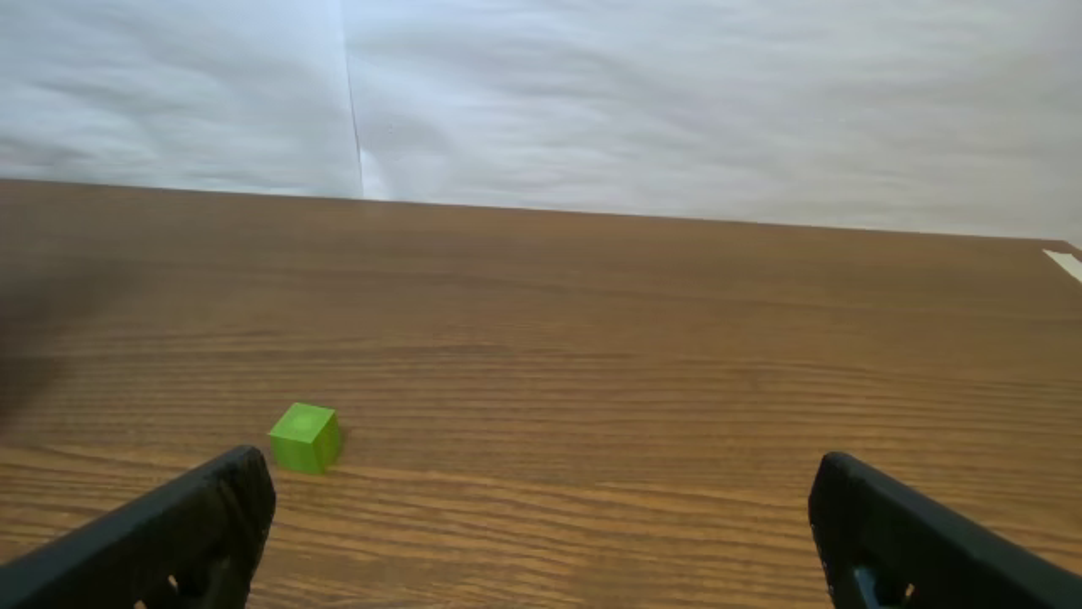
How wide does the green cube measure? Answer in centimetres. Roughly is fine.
4 centimeters.
